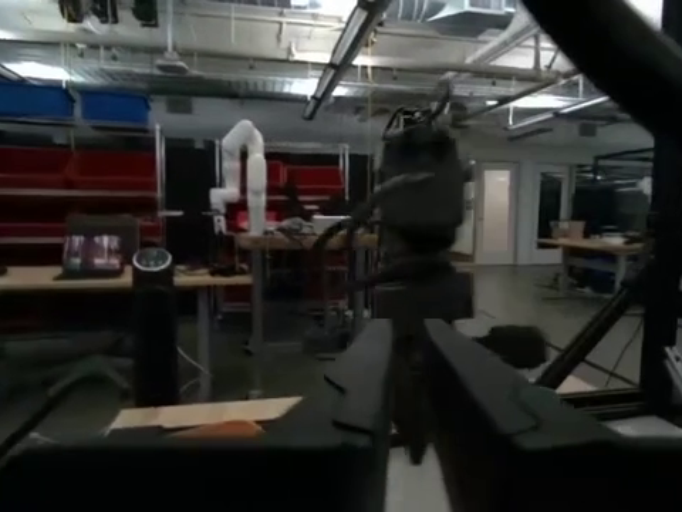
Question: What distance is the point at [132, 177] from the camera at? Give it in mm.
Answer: 3481 mm

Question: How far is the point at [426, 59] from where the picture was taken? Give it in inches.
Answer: 193.7 in

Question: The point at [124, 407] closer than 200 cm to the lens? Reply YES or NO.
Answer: NO

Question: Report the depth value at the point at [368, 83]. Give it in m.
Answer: 5.135 m

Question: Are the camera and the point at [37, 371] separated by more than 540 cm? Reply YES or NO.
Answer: NO

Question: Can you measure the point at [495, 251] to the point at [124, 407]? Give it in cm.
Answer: 420.3 cm

